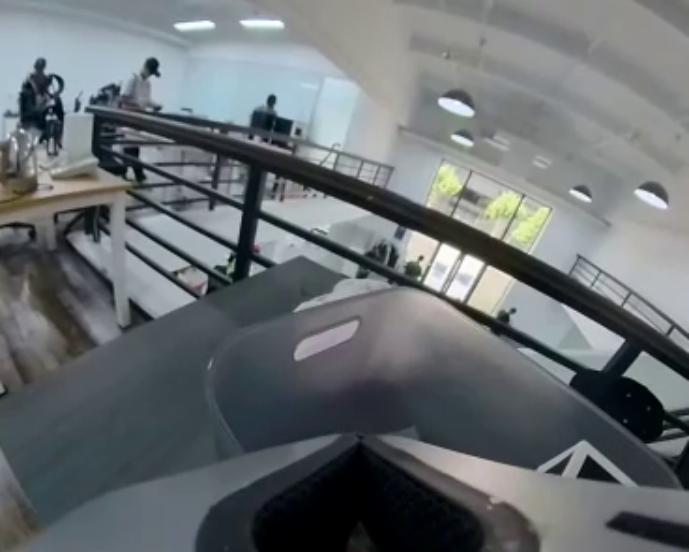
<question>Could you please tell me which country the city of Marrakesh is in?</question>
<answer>Morocco</answer>
<question>I'd like to know how much farther the point at x=583, y=208 is than the basket at pixel x=409, y=377 from where the camera is. Answer in m.</question>
<answer>roughly 4.57 m</answer>
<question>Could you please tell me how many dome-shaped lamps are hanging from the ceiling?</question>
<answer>Four lamps</answer>
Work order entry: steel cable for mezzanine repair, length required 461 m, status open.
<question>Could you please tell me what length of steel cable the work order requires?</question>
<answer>The work order requires 461 m of steel cable.</answer>
<question>From the camera, how far is the point at x=590, y=116, in m?</question>
<answer>roughly 3.53 m</answer>
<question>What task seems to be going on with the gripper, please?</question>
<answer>Possibly handling items in a bin</answer>
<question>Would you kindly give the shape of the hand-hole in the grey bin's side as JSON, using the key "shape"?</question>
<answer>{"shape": "rounded slot"}</answer>
